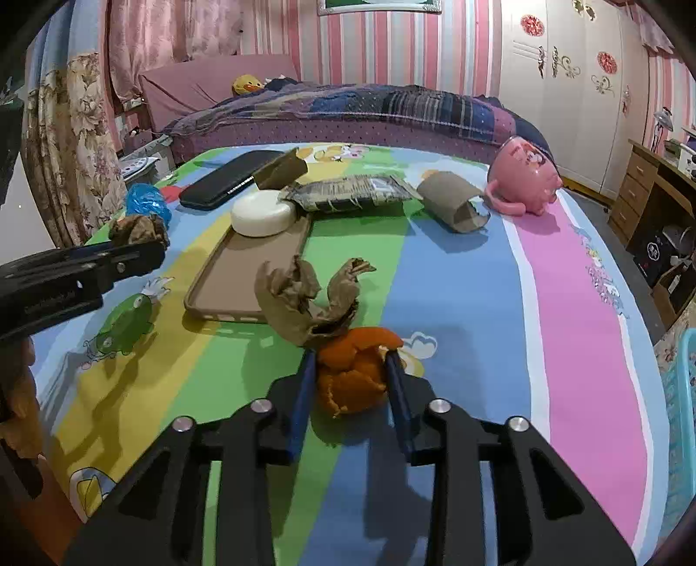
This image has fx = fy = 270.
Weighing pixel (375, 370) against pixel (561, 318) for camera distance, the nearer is pixel (375, 370).
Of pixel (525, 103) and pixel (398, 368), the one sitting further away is pixel (525, 103).
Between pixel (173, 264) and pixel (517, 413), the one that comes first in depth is pixel (517, 413).
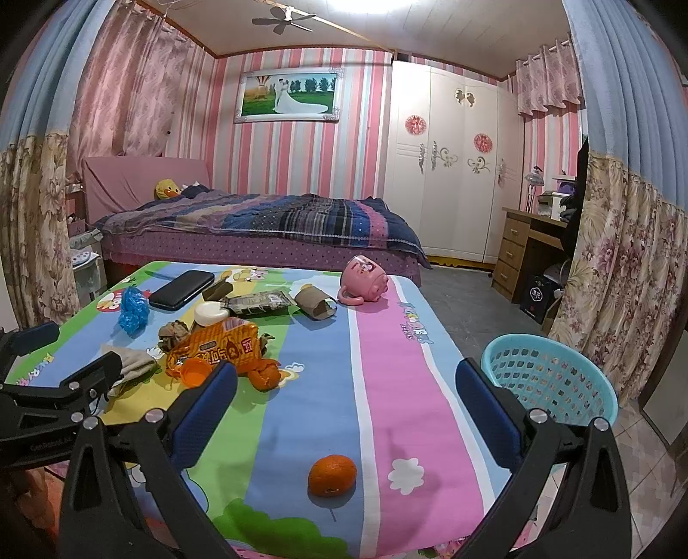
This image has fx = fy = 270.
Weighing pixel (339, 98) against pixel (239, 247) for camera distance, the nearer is pixel (239, 247).
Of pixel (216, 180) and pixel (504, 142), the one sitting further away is pixel (216, 180).
